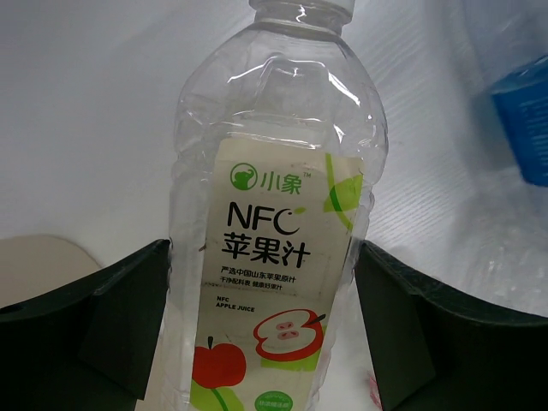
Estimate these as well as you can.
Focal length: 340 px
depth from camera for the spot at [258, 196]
126 millimetres
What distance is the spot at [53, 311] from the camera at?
71 millimetres
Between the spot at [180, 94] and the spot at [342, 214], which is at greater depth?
The spot at [180, 94]
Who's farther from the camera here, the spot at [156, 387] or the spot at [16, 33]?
The spot at [156, 387]
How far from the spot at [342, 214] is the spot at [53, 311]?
97 millimetres
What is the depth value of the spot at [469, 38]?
211 millimetres
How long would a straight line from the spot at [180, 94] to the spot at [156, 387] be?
227 millimetres
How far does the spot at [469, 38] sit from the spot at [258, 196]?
187 millimetres
